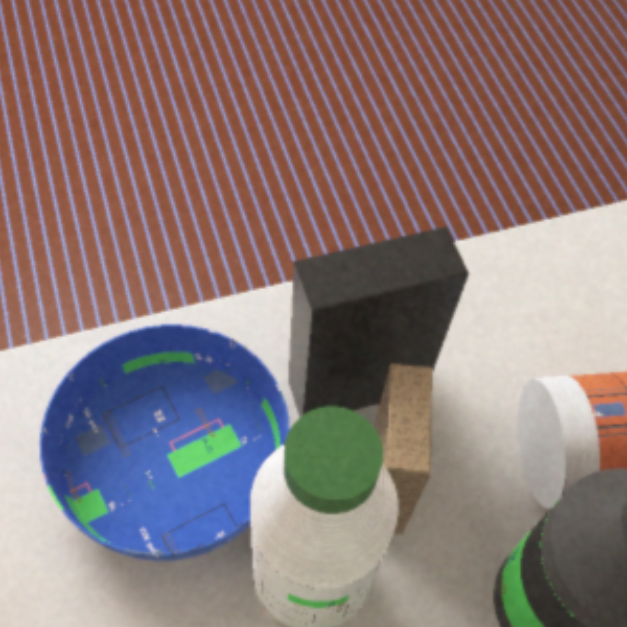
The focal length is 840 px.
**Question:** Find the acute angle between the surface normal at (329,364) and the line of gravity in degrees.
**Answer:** Approx. 90 degrees.

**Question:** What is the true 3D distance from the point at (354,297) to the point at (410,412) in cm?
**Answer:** Approx. 5.2 centimetres.

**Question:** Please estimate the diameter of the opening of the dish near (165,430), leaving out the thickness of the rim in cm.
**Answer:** Approx. 11.1 centimetres.

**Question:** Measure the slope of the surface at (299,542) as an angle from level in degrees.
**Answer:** Approx. 67 degrees.

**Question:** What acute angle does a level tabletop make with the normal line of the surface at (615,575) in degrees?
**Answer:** Approx. 35 degrees.

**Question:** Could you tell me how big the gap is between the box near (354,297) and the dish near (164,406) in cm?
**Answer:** Approx. 0.9 centimetres.

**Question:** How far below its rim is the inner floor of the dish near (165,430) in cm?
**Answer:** Approx. 2.7 centimetres.

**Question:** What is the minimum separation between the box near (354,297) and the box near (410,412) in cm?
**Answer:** Approx. 1.7 centimetres.

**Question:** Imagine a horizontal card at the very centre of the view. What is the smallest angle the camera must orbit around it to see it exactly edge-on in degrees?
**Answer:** Approx. 58 degrees.

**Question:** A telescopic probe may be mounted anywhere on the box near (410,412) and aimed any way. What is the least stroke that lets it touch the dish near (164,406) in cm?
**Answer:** Approx. 3.9 centimetres.

